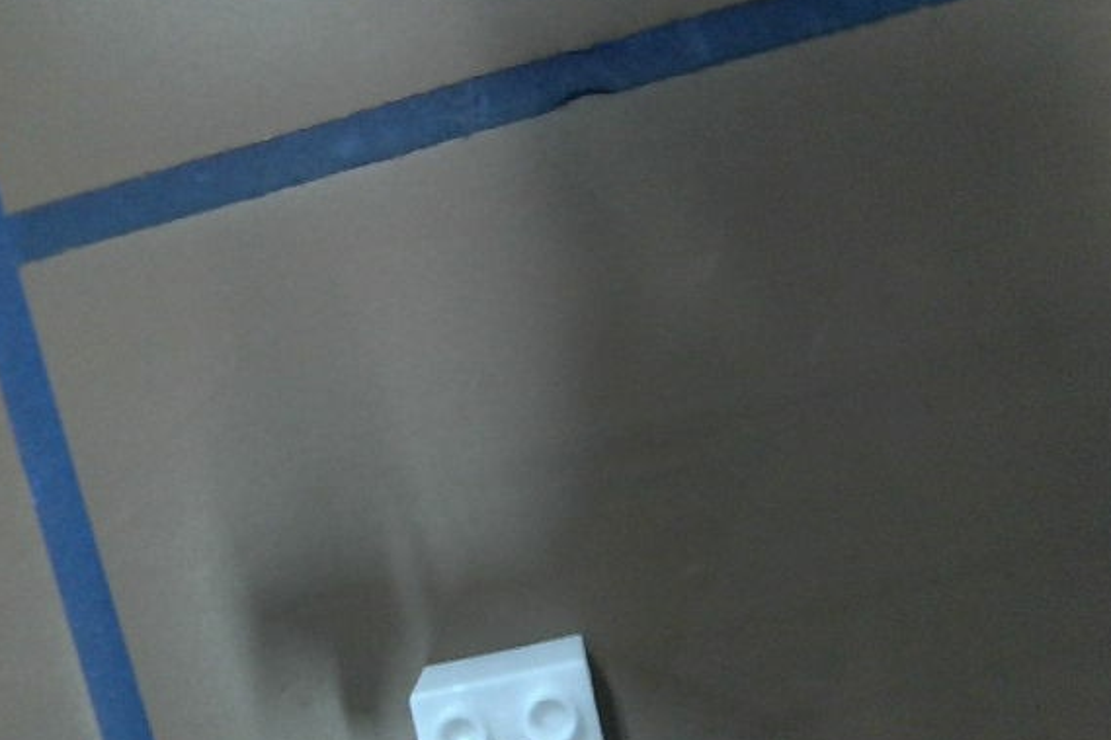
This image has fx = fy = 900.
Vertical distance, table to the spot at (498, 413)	0 mm
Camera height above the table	169 mm
